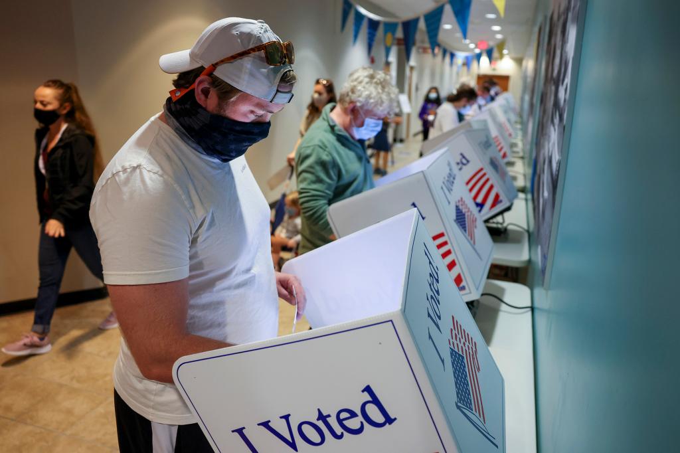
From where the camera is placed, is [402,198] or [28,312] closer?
[402,198]

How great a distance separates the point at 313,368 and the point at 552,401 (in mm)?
681

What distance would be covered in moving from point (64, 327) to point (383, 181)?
2514 millimetres

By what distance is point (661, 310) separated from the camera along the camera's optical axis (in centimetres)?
51

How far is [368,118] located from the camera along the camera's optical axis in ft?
7.15

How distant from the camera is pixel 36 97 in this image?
2834 millimetres

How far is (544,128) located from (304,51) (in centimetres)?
413

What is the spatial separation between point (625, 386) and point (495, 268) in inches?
104

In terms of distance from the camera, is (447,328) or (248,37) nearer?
(447,328)

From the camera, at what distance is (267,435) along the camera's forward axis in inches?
31.2

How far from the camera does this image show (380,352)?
663 millimetres

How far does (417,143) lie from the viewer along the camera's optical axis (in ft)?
46.3

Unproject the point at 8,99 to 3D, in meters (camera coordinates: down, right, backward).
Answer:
(-0.77, -2.01, -3.21)

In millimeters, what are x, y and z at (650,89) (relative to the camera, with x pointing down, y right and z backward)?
(-157, 356, -608)

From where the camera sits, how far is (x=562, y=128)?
1.35m

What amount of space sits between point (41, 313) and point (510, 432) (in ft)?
9.10

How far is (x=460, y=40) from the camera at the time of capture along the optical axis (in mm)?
8344

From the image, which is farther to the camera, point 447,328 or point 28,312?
point 28,312

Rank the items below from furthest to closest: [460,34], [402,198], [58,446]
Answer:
1. [460,34]
2. [58,446]
3. [402,198]

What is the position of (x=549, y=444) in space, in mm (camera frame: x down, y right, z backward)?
(453, 435, -1102)

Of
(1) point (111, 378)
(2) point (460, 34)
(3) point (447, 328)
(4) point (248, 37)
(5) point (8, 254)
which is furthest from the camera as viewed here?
(2) point (460, 34)

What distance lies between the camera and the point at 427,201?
159cm

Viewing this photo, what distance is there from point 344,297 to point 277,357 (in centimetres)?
45
